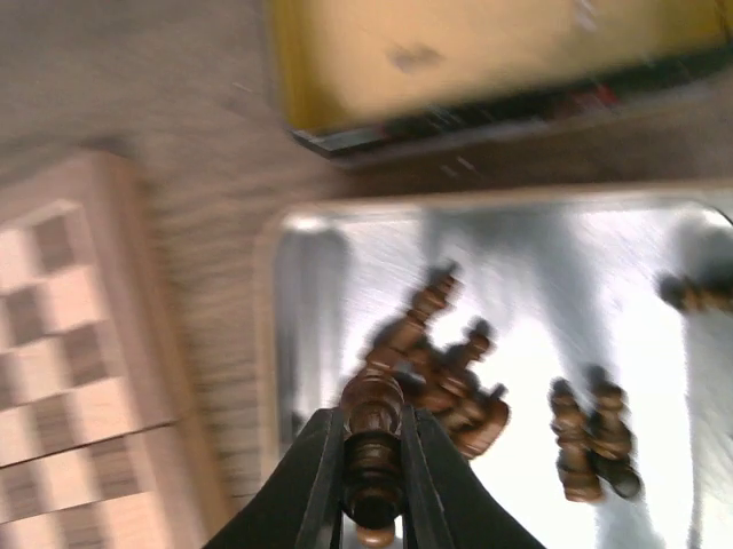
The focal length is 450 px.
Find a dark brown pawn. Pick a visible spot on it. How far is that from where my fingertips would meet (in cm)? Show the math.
Where the fingertips would meet: at (371, 435), depth ~ 9.5 cm
Dark brown pawn: at (581, 485), depth ~ 18.0 cm
Ahead = object depth - fingertip depth = 18.0 - 9.5 = 8.5 cm
Right of the fingertips ~ 8.6 cm
Down from the fingertips ~ 5.1 cm
Distance = sqrt(ahead**2 + right**2 + down**2) = sqrt(8.5**2 + 8.6**2 + 5.1**2) = 13.1 cm
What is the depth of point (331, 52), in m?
0.211
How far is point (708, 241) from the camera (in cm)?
17.7
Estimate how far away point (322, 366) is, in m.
0.216
